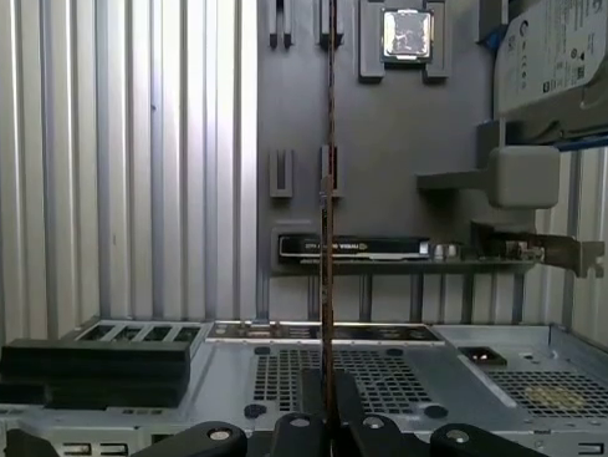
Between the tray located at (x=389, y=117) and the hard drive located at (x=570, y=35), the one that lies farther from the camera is the tray.
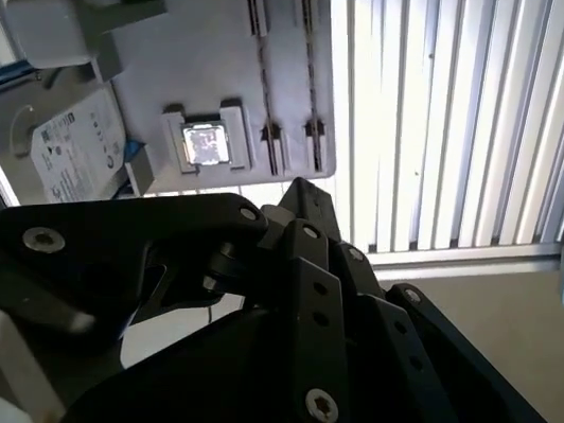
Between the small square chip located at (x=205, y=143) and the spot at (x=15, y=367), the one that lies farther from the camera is the small square chip located at (x=205, y=143).
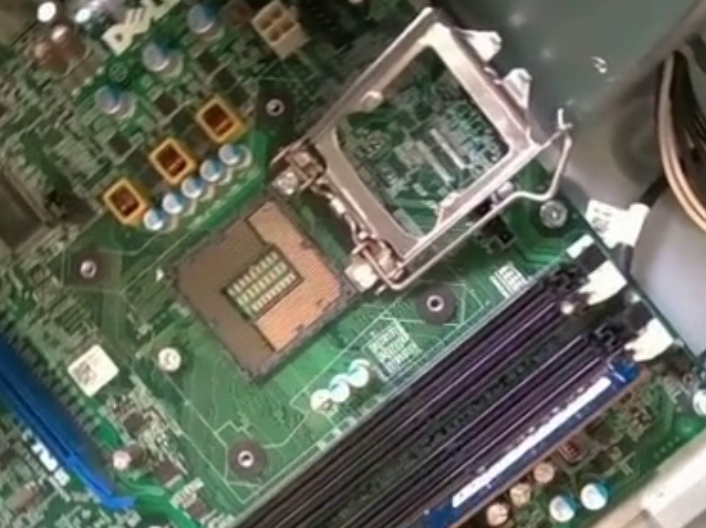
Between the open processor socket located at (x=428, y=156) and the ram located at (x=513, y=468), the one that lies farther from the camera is the open processor socket.
